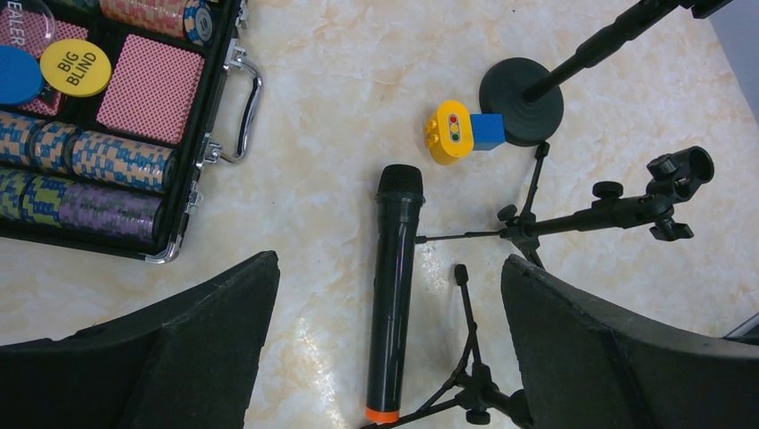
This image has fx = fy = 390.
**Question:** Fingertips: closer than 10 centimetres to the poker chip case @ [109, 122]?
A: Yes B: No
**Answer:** B

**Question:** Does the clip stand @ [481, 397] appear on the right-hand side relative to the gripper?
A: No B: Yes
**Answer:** B

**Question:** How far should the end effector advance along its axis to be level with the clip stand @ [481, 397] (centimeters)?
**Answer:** 1.3 centimetres

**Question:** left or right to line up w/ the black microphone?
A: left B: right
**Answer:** B

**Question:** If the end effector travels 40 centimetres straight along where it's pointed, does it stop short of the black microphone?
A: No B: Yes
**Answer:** A

